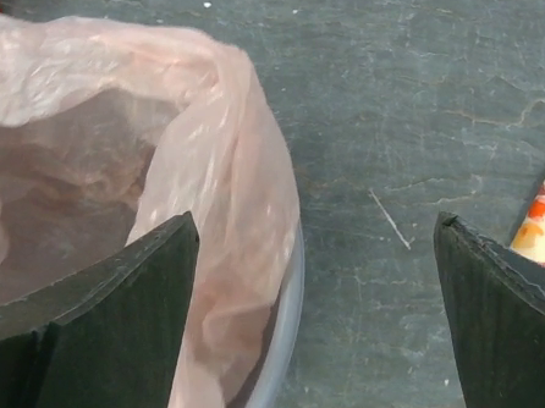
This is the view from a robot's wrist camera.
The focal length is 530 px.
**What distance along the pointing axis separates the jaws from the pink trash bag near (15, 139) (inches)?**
3.4 inches

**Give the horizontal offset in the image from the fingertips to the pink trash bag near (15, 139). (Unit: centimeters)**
14.4 centimeters left

